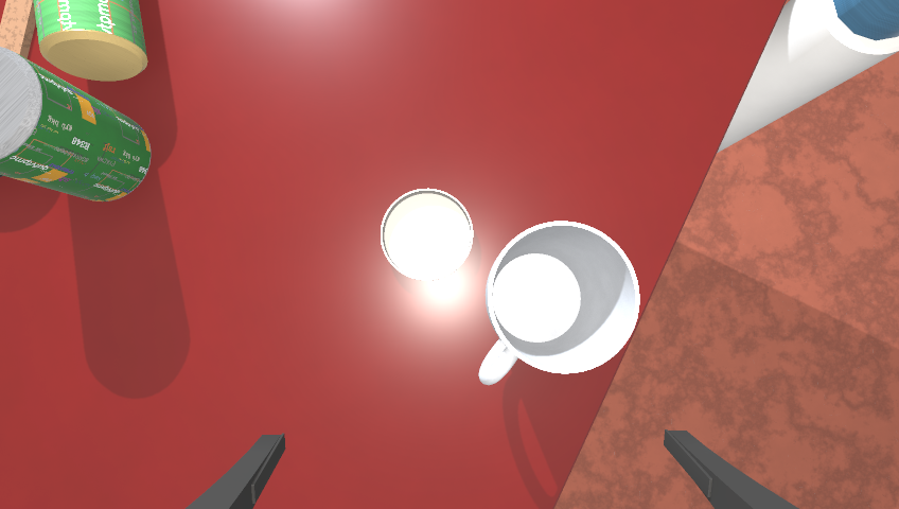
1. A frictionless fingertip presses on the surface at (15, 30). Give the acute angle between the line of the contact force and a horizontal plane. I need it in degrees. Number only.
90
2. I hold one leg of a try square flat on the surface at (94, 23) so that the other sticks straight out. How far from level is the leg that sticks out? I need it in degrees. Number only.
53
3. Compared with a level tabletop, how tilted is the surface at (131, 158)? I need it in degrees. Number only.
90
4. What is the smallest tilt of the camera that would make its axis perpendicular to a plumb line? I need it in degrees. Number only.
84
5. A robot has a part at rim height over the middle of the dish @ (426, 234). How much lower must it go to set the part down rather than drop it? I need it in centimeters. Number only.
0.9
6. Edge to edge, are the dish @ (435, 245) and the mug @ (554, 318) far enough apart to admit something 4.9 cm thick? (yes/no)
no
